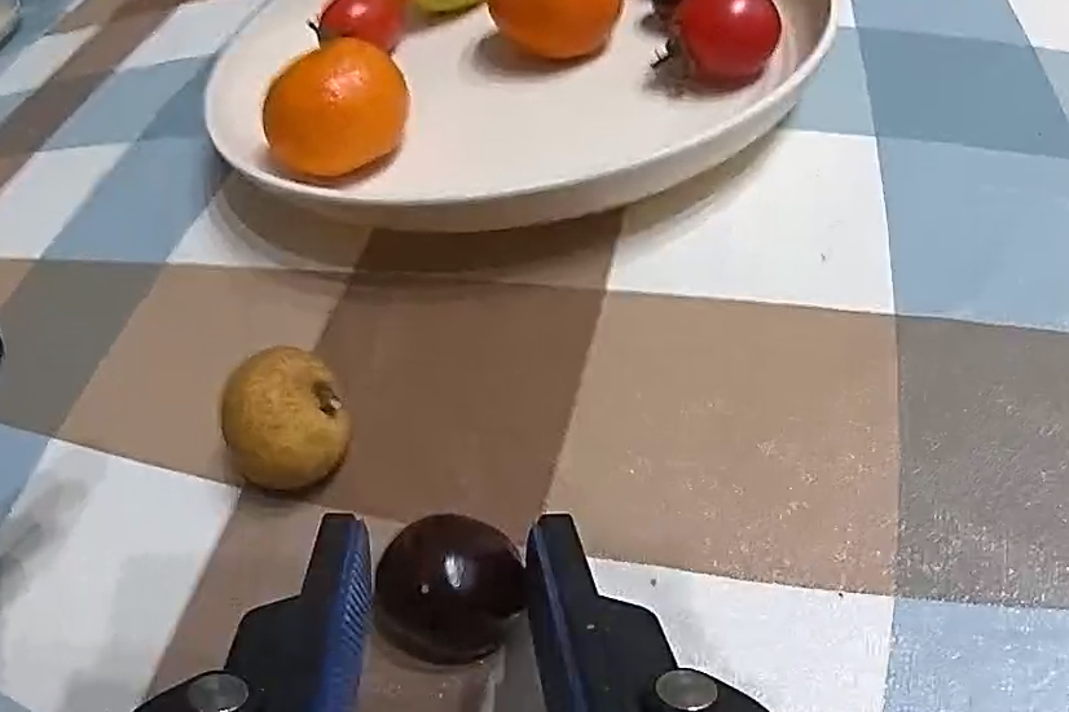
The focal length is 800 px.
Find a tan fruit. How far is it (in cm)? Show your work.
Pixel: (285, 420)
Edges: (253, 354), (312, 489)
Size in pixels = √((312 - 253)² + (489 - 354)²) = 147 px
True size ≈ 3.4 cm
Depth = focal length × true size / size in pixels = 800 × 3.4 / 147 = 18.5 cm
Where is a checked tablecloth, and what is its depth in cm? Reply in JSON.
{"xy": [988, 361], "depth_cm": 15.9}
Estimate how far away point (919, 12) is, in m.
0.256
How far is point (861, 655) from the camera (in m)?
0.128
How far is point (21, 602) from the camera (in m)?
0.190
